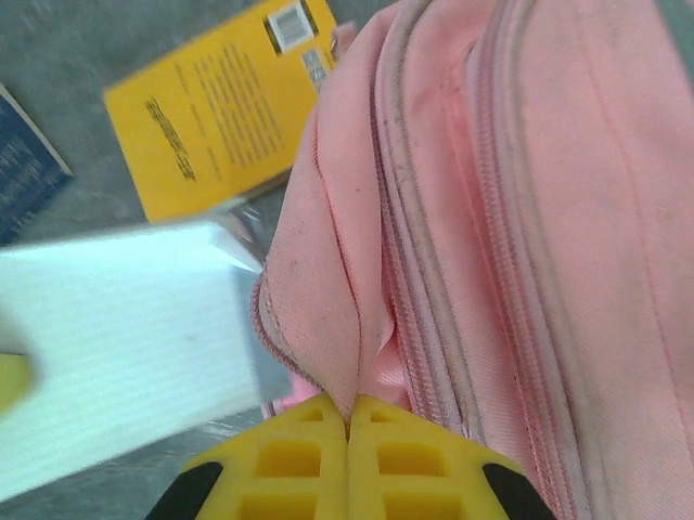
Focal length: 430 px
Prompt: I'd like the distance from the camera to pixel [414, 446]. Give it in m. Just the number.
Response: 0.071

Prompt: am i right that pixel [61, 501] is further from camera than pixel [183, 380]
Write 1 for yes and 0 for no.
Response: 1

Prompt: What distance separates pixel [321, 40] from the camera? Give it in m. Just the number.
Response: 0.335

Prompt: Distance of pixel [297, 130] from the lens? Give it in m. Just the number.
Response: 0.333

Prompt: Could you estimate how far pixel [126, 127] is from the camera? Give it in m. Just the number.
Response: 0.364

